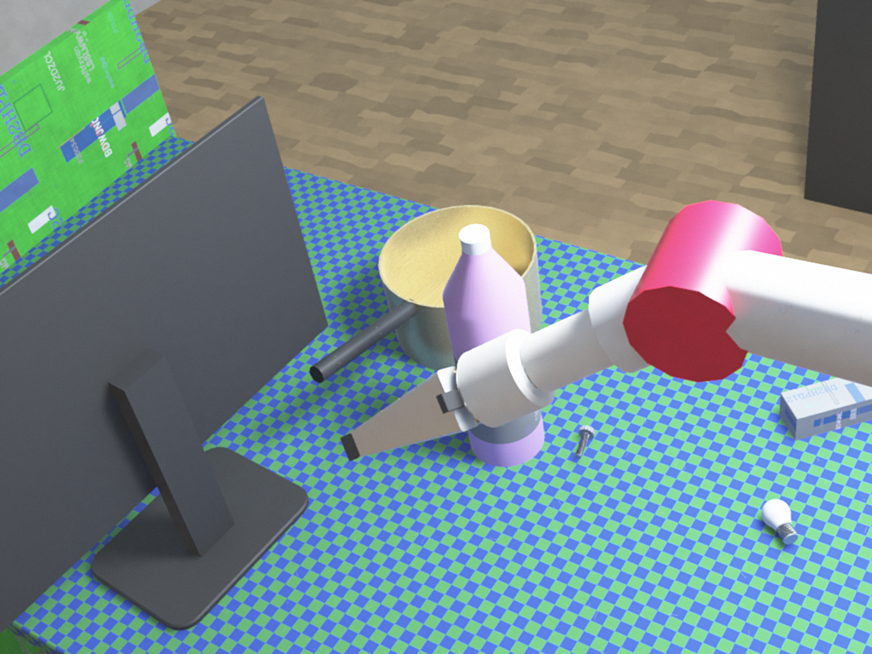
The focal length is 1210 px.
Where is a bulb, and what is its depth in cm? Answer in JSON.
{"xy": [779, 519], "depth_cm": 126.4}
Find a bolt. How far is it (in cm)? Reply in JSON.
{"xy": [585, 436], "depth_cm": 140.4}
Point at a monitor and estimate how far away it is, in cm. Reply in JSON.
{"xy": [154, 381], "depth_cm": 120.9}
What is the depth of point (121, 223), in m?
1.14
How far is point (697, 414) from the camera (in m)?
1.42
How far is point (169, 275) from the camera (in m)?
1.22
